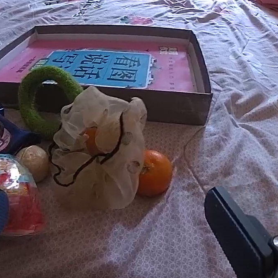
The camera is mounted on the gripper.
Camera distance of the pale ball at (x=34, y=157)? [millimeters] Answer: 200 mm
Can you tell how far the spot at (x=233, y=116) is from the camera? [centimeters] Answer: 29.0 cm
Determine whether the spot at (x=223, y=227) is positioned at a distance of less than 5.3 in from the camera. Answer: yes
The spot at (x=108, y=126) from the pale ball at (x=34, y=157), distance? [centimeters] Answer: 7.6 cm
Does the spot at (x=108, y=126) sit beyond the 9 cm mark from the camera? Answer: yes
